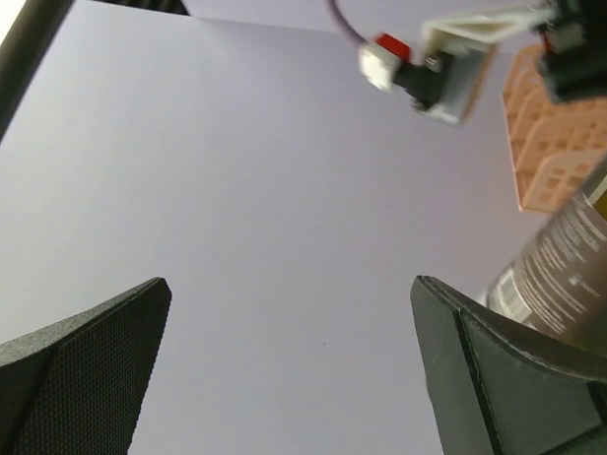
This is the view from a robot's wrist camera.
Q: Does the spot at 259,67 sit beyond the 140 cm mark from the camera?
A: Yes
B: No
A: B
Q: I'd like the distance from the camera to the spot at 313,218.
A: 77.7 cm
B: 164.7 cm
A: A
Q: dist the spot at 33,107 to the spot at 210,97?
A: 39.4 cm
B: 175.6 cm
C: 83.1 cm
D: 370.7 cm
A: A
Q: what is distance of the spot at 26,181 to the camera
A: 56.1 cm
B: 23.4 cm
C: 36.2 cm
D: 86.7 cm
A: D
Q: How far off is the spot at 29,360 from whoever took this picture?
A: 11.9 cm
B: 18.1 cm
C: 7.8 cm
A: C
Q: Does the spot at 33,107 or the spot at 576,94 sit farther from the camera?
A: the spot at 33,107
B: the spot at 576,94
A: A
